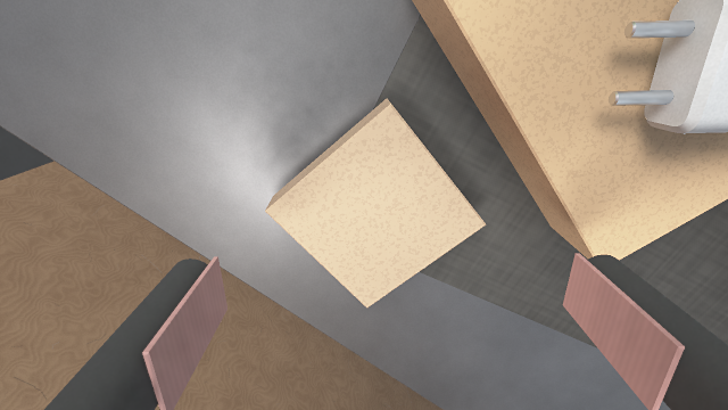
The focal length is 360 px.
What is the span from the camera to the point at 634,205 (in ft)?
0.447

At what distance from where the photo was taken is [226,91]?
0.516ft

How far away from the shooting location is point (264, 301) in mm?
463

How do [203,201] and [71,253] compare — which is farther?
[71,253]

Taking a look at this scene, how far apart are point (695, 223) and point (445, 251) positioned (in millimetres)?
139

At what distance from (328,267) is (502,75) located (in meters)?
0.108

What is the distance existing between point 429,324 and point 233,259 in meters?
0.117

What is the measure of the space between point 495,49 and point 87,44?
0.161 m

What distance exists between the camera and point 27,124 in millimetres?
160

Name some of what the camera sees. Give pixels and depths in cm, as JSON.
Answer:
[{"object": "box", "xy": [374, 207], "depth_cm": 15.8}, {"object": "plug", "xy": [686, 70], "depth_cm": 10.4}]

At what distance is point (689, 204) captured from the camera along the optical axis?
13.7cm

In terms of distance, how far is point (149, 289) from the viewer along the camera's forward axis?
35.8 cm

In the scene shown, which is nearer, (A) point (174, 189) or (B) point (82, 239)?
(A) point (174, 189)

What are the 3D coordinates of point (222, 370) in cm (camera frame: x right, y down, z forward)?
(-13.8, 16.1, 34.8)

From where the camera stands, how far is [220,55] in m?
0.152

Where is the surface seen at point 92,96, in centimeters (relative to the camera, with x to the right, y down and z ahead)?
(-11.8, -4.7, 15.6)

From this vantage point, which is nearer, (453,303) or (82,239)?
(453,303)

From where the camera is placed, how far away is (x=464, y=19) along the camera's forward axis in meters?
0.110
